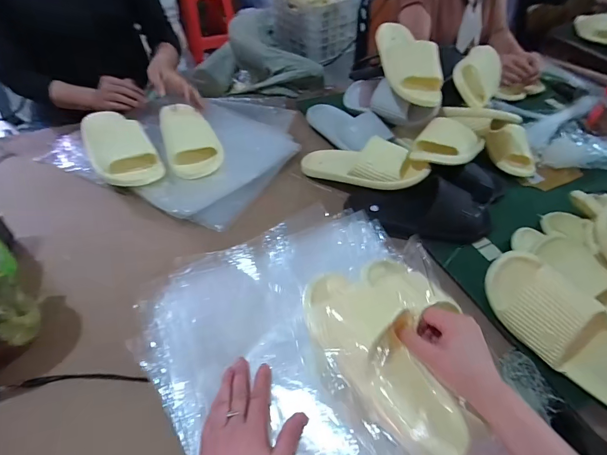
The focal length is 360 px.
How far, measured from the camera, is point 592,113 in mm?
920

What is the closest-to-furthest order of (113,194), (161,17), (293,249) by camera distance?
(293,249), (113,194), (161,17)

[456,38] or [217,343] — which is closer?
[217,343]

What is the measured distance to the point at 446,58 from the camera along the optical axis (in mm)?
1048

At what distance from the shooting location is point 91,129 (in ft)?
2.482

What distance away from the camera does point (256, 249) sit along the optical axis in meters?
0.547

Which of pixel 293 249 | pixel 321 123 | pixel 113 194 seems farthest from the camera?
pixel 321 123

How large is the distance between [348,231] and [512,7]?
180.1cm

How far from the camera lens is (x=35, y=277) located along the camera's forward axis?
57.6cm

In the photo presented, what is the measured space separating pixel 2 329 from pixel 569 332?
70.5 centimetres

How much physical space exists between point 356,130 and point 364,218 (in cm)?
28.3

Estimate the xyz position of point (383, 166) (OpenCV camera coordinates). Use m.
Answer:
(0.151, -0.114, 0.652)

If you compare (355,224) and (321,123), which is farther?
(321,123)

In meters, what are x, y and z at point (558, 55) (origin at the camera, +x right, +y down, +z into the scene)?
(1.003, -0.676, 1.298)

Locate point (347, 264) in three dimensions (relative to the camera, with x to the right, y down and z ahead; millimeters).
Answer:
(72, 59, 559)

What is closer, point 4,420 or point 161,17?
point 4,420

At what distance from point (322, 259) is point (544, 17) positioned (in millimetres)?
1726

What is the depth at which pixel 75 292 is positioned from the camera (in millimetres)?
555

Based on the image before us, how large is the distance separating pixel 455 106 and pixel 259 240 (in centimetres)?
53.9

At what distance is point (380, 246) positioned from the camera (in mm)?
585

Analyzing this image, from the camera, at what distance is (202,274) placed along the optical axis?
0.497m

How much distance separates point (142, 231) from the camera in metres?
0.665

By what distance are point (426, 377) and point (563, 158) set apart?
2.496 feet
